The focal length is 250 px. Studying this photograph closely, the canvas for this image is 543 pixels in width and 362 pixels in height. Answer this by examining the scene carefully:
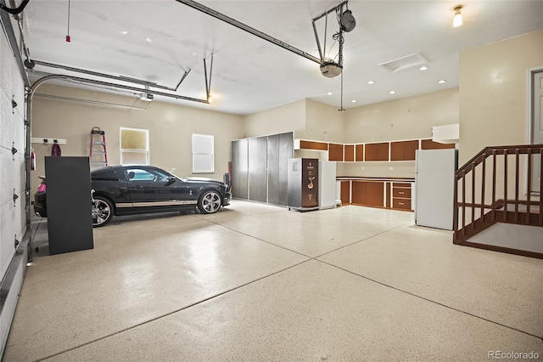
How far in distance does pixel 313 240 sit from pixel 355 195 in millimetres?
5442

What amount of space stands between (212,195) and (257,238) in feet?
9.59

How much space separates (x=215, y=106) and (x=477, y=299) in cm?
884

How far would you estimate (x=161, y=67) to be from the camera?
5.72m

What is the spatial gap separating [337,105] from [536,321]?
8243 mm

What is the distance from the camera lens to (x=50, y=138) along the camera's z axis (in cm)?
682

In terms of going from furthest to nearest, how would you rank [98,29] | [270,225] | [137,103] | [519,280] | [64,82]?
[137,103]
[64,82]
[270,225]
[98,29]
[519,280]

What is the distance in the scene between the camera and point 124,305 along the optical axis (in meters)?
2.28

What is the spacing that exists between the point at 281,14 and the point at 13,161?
12.8 ft

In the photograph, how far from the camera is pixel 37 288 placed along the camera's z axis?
103 inches

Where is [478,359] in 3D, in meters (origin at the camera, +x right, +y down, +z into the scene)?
(1.32, 1.14, 1.62)

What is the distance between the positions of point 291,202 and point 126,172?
4429 mm

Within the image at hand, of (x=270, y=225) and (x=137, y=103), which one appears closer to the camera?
(x=270, y=225)

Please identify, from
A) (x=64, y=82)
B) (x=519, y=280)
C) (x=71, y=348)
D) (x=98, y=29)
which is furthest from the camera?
(x=64, y=82)

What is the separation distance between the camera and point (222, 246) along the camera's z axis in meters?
4.04

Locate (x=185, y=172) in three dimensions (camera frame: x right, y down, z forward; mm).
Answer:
(-3139, -325, 9258)

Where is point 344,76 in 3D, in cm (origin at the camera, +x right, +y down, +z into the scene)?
(182, -261, 638)

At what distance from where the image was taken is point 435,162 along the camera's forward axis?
5219mm

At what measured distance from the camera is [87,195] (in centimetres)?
379

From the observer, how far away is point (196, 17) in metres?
3.83

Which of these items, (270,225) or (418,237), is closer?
(418,237)

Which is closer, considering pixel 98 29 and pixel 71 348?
pixel 71 348

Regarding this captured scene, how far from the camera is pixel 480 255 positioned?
365cm
